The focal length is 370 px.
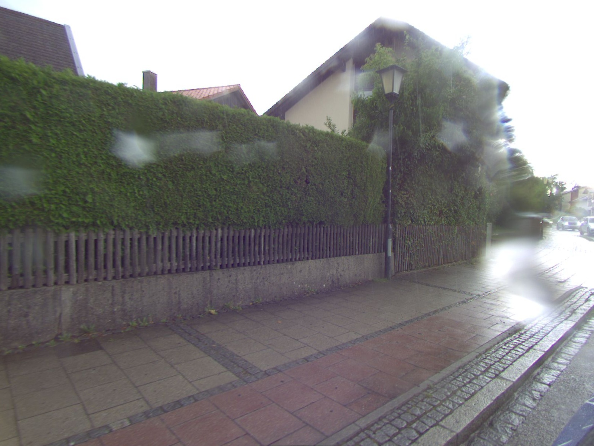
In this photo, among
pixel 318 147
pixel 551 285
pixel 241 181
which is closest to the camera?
pixel 241 181

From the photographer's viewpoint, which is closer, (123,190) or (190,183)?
(123,190)

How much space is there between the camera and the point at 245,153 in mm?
5093

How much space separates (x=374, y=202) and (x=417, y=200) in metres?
1.64

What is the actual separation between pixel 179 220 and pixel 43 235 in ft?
4.55

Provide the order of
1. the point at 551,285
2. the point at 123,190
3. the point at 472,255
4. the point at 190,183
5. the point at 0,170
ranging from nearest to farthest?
the point at 0,170 → the point at 123,190 → the point at 190,183 → the point at 551,285 → the point at 472,255

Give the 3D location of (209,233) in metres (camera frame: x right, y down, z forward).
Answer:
(-1.15, 0.13, 4.90)

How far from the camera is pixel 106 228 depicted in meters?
4.01

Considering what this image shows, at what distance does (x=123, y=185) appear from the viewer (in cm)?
409

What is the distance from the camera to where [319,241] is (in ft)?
20.8

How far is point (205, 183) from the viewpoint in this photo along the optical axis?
4738 millimetres

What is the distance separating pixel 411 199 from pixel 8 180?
705cm

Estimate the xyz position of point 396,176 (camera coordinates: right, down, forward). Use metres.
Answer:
(2.18, -0.97, 7.99)

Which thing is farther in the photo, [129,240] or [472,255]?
[472,255]

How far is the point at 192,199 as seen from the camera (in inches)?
182

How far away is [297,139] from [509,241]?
14825 mm

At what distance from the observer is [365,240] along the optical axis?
23.6 ft

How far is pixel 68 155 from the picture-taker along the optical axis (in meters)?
3.71

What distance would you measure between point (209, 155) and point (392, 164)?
177 inches

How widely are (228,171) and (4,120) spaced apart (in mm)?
2359

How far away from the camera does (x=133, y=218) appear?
4198mm

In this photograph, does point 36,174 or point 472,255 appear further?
point 472,255

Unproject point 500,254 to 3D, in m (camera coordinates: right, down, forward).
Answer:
(6.99, 1.03, 12.57)
